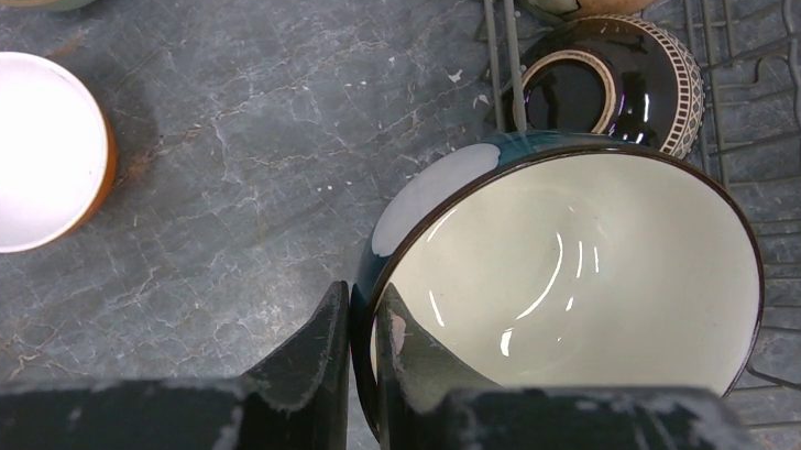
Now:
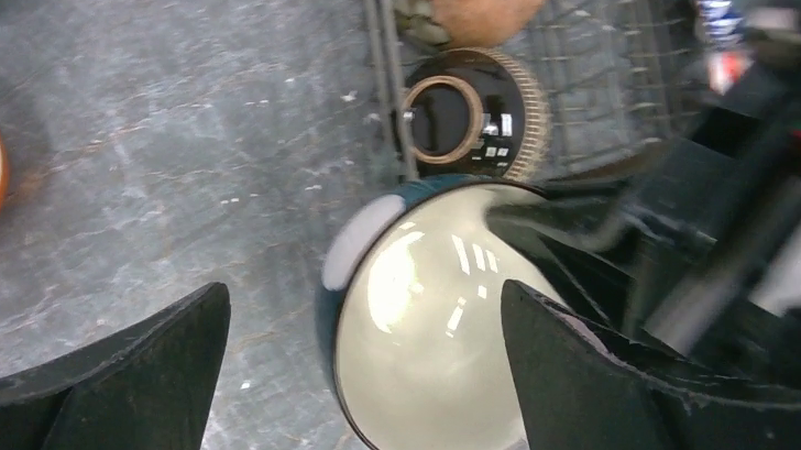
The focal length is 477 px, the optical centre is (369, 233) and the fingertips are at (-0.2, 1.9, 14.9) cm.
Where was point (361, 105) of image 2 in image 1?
[468, 85]
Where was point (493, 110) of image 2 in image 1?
[630, 90]
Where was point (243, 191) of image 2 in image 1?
[339, 179]
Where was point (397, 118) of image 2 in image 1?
[512, 99]
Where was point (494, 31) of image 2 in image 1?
out of view
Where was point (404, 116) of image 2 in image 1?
[520, 97]
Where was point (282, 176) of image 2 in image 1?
[380, 163]
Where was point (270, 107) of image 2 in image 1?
[369, 89]
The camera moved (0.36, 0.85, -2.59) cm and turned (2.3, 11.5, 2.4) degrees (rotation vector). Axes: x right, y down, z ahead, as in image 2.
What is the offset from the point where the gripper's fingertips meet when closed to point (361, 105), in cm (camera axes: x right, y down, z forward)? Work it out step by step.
Same point in image 1: (468, 85)
Lens distortion: small
Without the rotation = (468, 85) rotated by (-2.3, -11.5, -2.4) degrees = (365, 107)
Parallax in x = 365 − 361 = 4 px, too small to triangulate
Depth ≈ 37.2 cm
Right of the camera = (x − centre x) × depth ÷ focal length = (361 − 369) × 37.2 ÷ 477 = -0.6 cm
Down from the camera = (y − centre y) × depth ÷ focal length = (105 − 233) × 37.2 ÷ 477 = -10.0 cm
From the fingertips = (right, down, depth) − fingertips = (-0.6, -10.0, 37.2) − (-0.2, 1.9, 14.9) = (-0.4, -11.9, 22.3) cm
Between the fingers? no
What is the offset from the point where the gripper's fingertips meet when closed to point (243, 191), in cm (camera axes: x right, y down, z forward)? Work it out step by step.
Same point in image 1: (339, 179)
Lens distortion: small
Without the rotation = (339, 179) rotated by (-2.3, -11.5, -2.4) degrees = (239, 200)
Parallax in y = 200 − 191 = 9 px, too small to triangulate
Depth ≈ 34.7 cm
Right of the camera = (x − centre x) × depth ÷ focal length = (243 − 369) × 34.7 ÷ 477 = -9.2 cm
Down from the camera = (y − centre y) × depth ÷ focal length = (191 − 233) × 34.7 ÷ 477 = -3.1 cm
From the fingertips = (right, down, depth) − fingertips = (-9.2, -3.1, 34.7) − (-0.2, 1.9, 14.9) = (-9.0, -5.0, 19.8) cm
Between the fingers? no
